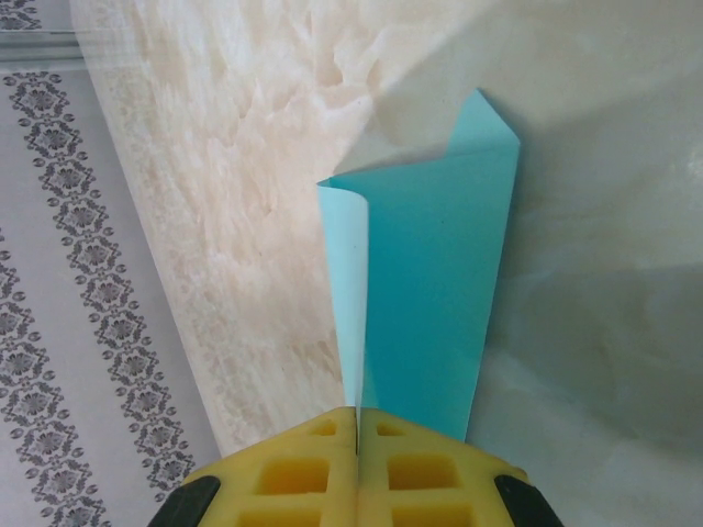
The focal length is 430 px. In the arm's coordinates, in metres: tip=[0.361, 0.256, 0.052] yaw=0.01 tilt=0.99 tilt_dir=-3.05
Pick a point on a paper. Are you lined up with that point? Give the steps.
Paper: at (415, 231)
Spot straight below the gripper: (469, 367)
Error right in the picture: about -0.019 m
Error up in the picture: about 0.032 m
Picture right, in the arm's axes = (cos(yaw), sin(yaw)) = (cos(0.01), sin(0.01)) = (1.000, 0.010)
Picture up, in the arm's axes = (-sin(yaw), cos(yaw)) = (-0.010, 1.000)
Move = error right * picture right + error up * picture up = -0.019 * (1.000, 0.010) + 0.032 * (-0.010, 1.000) = (-0.019, 0.032) m
Target = tip + move = (0.361, 0.256) + (-0.019, 0.032) = (0.342, 0.288) m
Length of the move = sqrt((-0.019)^2 + 0.032^2) = 0.037 m
Lined up (within 0.02 m)? 0.037 >= 0.02, so no
